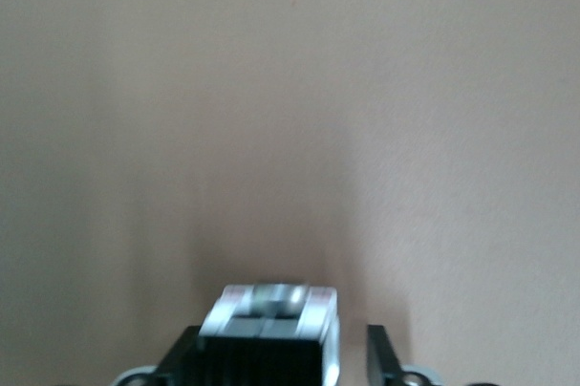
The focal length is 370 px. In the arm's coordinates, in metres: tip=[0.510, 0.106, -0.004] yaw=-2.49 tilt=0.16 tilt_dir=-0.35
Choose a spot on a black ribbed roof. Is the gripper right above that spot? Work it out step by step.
Black ribbed roof: at (265, 378)
Going straight down, the gripper lands at: (285, 340)
Offset right in the picture: about 0.000 m
Offset up in the picture: about 0.000 m
Picture right, in the arm's axes = (cos(yaw), sin(yaw)) = (cos(-2.49), sin(-2.49)) = (-0.795, -0.606)
Picture up, in the arm's axes = (-sin(yaw), cos(yaw)) = (0.606, -0.795)
Move = offset right * picture right + offset up * picture up = 0.000 * (-0.795, -0.606) + 0.000 * (0.606, -0.795) = (0.000, 0.000) m
New position = tip + move = (0.510, 0.106) + (0.000, 0.000) = (0.510, 0.106) m
Distance to move = sqrt(0.000^2 + 0.000^2) = 0.000 m
Lined up (within 0.02 m)? 0.000 < 0.02, so yes
